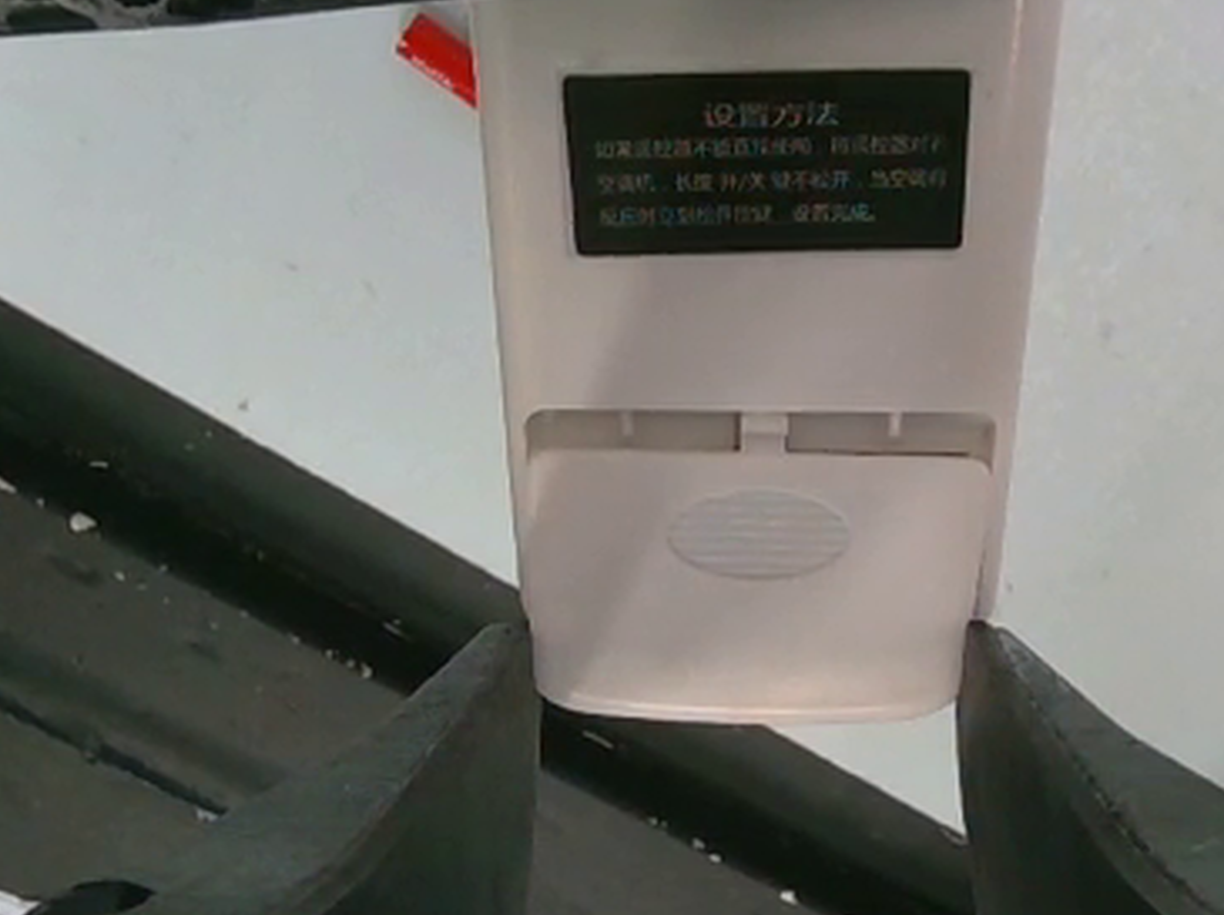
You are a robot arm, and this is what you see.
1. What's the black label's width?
roughly 16 mm
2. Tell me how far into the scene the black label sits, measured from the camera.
roughly 124 mm
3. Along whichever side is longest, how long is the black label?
roughly 37 mm
